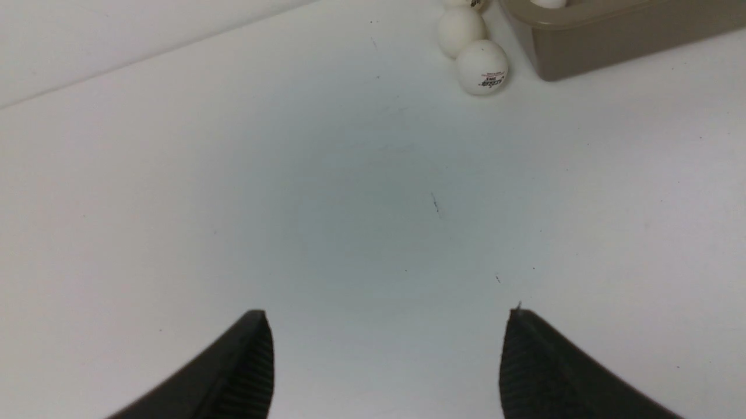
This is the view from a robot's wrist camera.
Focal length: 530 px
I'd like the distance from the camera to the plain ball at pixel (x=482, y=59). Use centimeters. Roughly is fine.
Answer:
39 cm
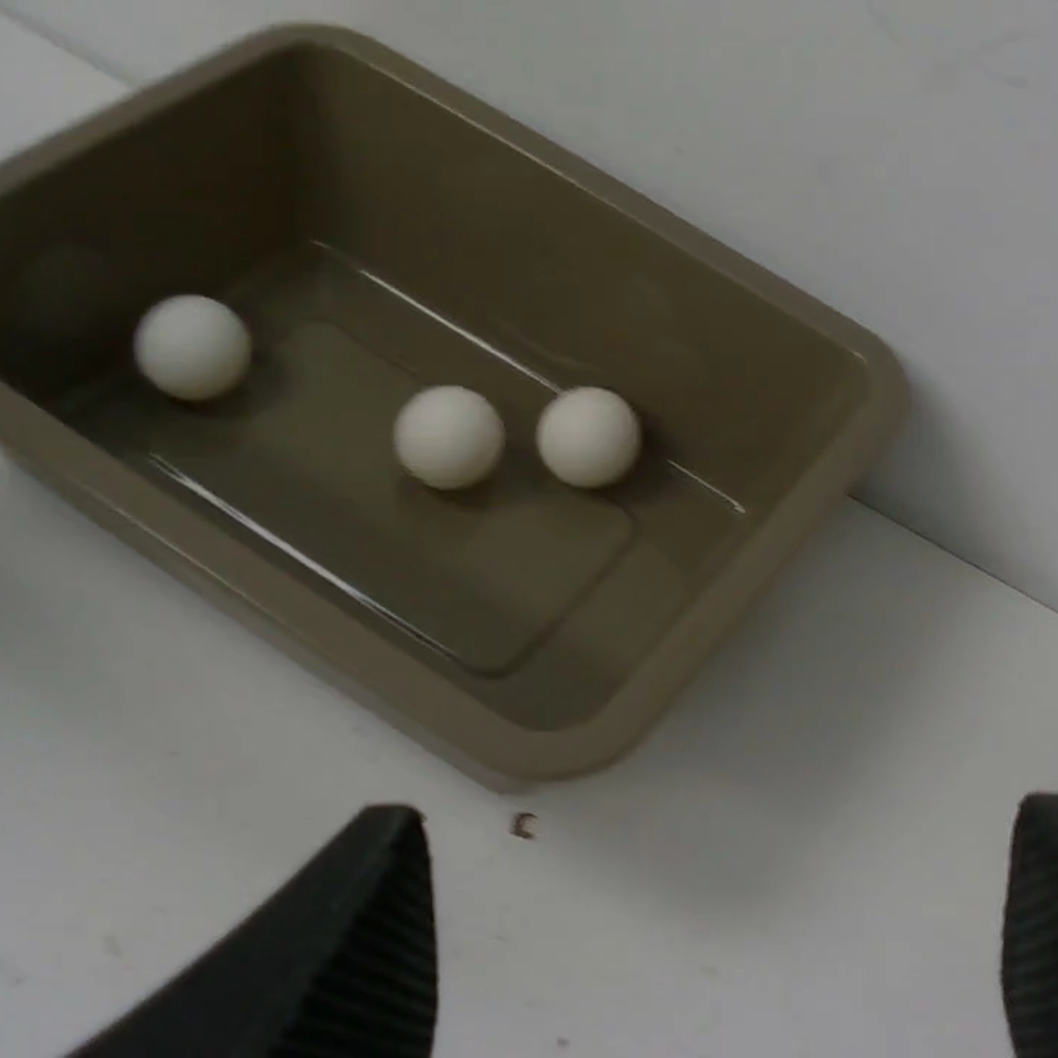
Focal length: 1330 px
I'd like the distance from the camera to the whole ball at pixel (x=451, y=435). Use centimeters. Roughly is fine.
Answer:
50 cm
